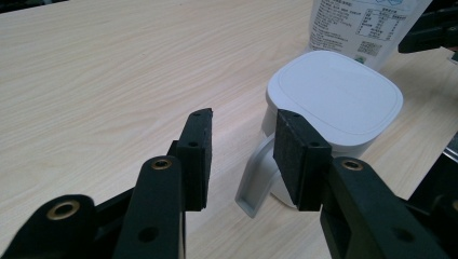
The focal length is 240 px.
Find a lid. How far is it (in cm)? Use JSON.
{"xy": [325, 86], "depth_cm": 15.4}
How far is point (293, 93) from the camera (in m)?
0.147
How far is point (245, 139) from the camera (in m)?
0.266
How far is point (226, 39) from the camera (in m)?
0.395
